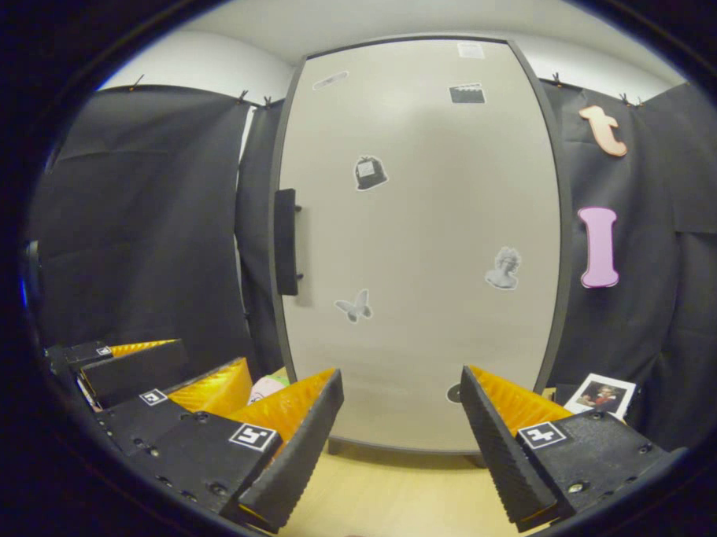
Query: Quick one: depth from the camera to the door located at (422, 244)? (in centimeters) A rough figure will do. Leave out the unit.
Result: 26
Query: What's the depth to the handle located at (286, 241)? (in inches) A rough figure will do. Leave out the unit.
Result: 11
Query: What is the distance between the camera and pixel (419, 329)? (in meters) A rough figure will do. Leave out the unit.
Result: 0.27
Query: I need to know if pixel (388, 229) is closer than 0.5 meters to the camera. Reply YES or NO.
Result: YES
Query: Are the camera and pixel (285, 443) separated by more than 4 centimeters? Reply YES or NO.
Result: YES
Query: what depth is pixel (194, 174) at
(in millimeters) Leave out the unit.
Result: 814
